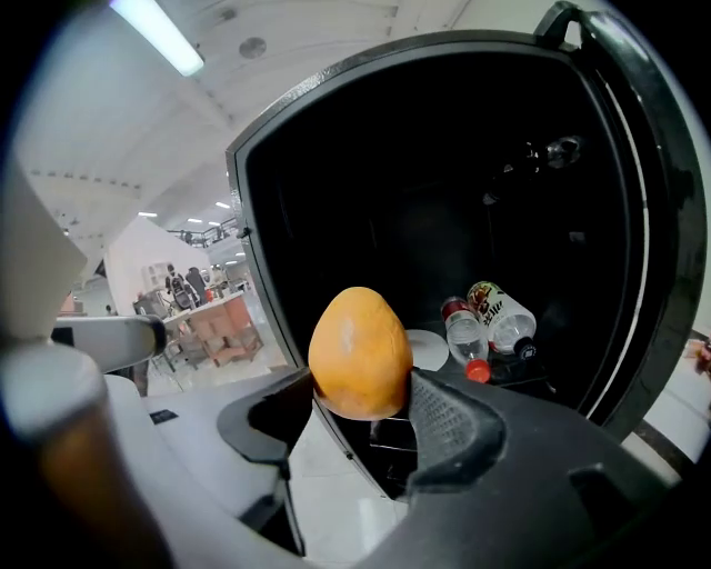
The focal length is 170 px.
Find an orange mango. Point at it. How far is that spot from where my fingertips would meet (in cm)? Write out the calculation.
Where the fingertips would meet: at (345, 363), depth ≈ 10.7 cm
Orange mango: at (360, 353), depth ≈ 9.5 cm
Forward = object depth − fingertip depth = 9.5 − 10.7 = -1.2 cm
Right of the fingertips ≈ 0.9 cm
Down from the fingertips ≈ -1.2 cm
Total distance = √(forward² + right² + down²) = √((-1.2)² + 0.9² + (-1.2)²) = 1.9 cm
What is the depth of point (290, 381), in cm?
8.1
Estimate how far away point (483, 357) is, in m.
0.221
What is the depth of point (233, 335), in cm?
185.2
